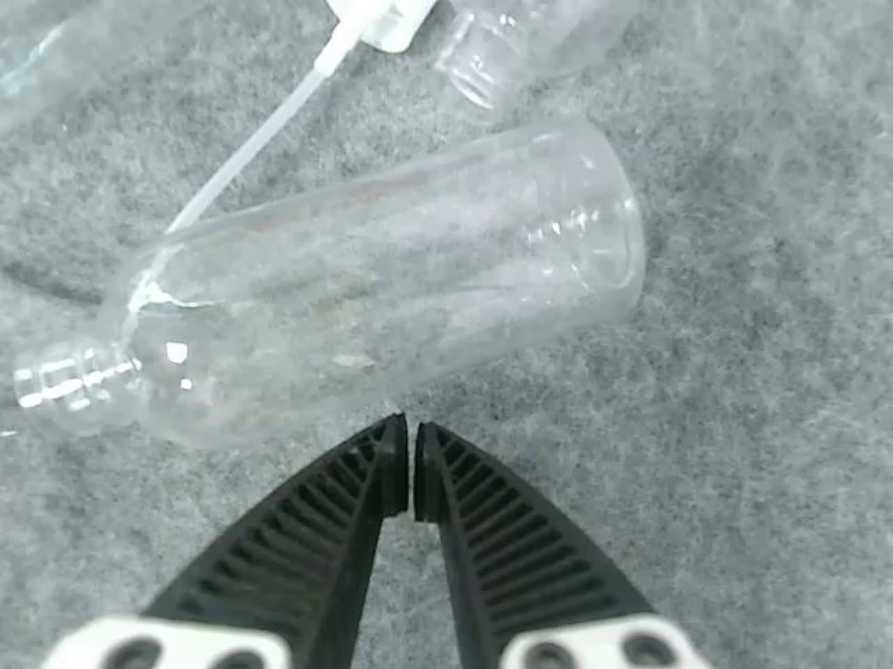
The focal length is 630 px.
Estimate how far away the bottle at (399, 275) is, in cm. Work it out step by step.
True size ≈ 13.7 cm
Endpoints: (23, 401), (635, 197)
Apparent size = √((635 - 23)² + (401 - 197)²) = 645 px
Depth = focal length × true size / apparent size = 630 × 13.7 / 645 = 13.4 cm
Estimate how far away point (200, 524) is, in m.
0.129
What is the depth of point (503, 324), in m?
0.140
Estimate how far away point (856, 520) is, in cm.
14.1
